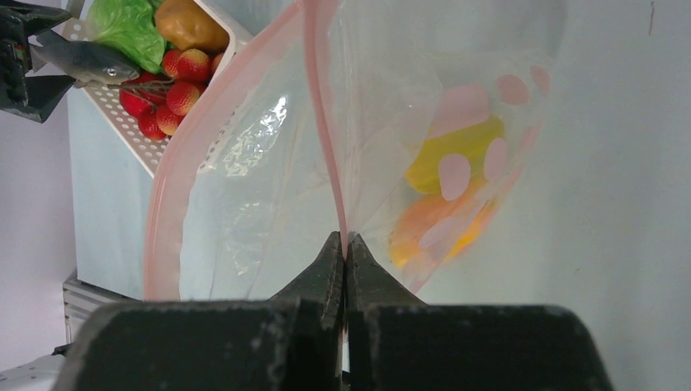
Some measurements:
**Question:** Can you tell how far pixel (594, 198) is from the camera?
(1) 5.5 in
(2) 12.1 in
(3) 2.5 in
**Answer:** 2

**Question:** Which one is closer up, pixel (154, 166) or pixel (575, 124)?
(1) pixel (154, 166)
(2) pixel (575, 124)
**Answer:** 2

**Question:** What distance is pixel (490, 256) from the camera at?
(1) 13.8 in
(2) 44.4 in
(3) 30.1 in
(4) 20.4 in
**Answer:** 1

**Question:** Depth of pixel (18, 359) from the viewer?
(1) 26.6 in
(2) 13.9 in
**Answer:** 1

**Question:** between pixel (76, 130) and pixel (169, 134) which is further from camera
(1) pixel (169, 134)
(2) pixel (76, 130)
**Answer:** 2

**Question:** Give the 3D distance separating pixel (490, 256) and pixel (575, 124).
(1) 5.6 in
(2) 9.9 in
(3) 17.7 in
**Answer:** 1

